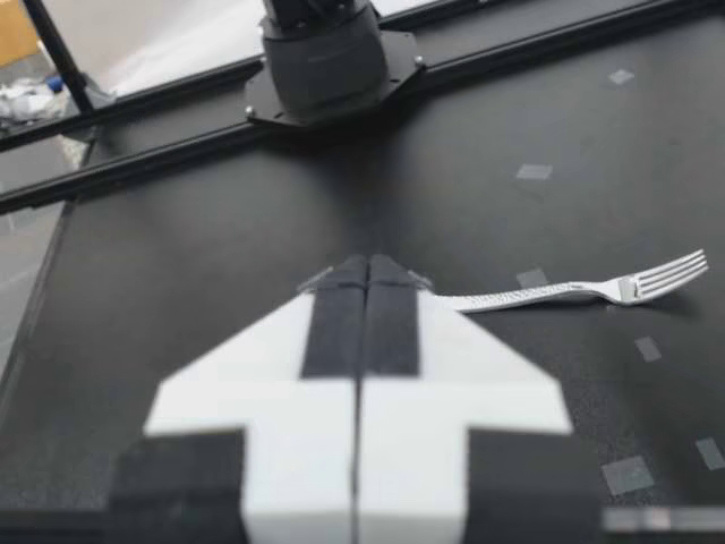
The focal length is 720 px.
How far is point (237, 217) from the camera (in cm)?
68.1
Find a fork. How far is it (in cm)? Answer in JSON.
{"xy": [566, 292], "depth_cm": 49.2}
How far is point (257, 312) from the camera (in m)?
0.567
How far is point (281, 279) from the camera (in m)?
0.592
